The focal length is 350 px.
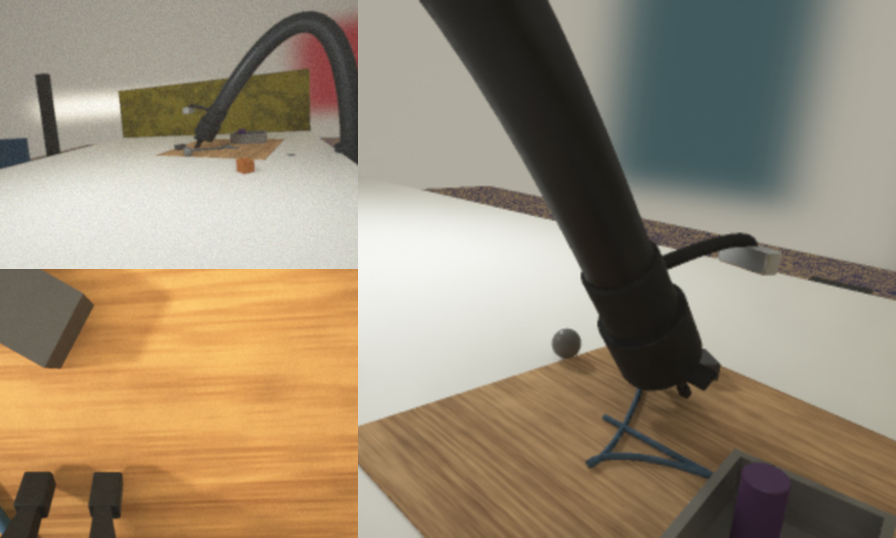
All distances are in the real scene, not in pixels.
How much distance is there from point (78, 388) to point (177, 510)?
63 millimetres

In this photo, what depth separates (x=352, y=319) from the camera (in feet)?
0.455

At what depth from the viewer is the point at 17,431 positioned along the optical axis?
0.441 ft

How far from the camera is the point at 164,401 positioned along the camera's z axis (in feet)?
0.450

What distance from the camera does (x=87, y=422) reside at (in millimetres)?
136

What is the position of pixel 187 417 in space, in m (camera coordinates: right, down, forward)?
(0.003, 0.006, 0.138)

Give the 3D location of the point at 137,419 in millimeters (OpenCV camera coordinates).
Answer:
(-17, 6, 137)

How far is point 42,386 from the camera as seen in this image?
5.26 inches

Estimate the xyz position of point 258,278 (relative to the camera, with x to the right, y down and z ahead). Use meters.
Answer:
(0.029, -0.047, 0.135)

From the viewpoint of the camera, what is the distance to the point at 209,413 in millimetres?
139

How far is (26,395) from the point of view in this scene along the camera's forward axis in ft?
0.438

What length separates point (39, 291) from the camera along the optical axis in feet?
0.365

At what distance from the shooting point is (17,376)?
133mm
